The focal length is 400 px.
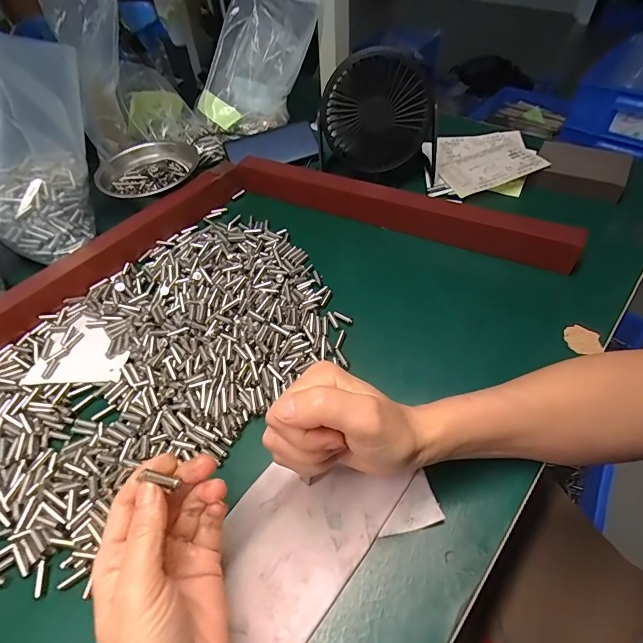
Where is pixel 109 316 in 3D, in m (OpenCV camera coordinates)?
(-0.213, -0.005, 0.402)

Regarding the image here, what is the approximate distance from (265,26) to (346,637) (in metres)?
0.674

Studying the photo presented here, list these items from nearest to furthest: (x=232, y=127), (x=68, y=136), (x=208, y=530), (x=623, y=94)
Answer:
(x=208, y=530), (x=68, y=136), (x=232, y=127), (x=623, y=94)

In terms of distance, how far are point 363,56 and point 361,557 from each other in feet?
1.661

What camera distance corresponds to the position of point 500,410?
0.242 m

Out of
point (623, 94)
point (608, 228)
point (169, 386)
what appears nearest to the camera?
point (169, 386)

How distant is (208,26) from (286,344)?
61.5 cm

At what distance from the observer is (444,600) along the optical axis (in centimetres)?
23.7

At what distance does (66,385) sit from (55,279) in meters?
0.131

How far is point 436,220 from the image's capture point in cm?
41.9

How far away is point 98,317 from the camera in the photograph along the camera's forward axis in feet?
1.321

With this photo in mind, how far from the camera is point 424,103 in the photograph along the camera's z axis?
0.451 meters

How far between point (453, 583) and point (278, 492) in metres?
0.124

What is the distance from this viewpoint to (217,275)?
16.49 inches

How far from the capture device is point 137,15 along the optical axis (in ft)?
2.844

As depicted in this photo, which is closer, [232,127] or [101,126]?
[101,126]

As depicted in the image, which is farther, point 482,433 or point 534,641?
point 534,641

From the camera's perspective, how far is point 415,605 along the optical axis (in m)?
0.237

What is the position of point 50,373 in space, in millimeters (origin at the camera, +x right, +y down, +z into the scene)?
(-245, 47, 361)

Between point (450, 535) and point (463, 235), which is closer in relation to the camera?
point (450, 535)

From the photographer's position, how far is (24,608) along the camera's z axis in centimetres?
25.6

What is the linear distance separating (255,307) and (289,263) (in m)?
0.076

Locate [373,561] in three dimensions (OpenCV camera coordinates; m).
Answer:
(0.033, 0.153, 0.254)
